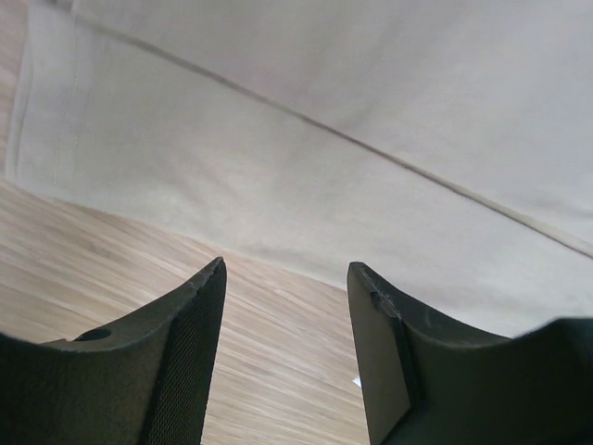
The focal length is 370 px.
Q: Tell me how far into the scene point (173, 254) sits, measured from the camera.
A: Approximately 8.4 inches
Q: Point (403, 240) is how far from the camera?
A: Approximately 8.9 inches
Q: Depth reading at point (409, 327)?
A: Approximately 3.2 inches
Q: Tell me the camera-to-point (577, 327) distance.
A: Approximately 1.4 inches
